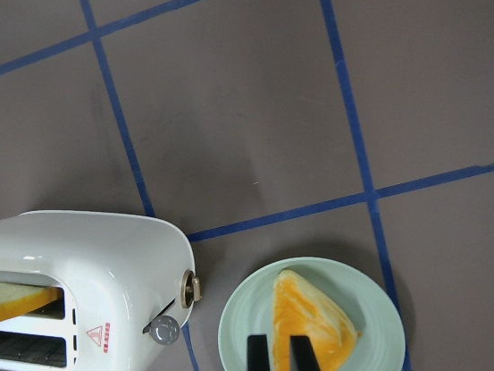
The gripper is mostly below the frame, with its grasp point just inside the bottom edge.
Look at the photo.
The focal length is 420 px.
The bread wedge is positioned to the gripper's right.
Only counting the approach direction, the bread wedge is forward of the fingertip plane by 0.250 m.
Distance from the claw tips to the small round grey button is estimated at 0.191 m.
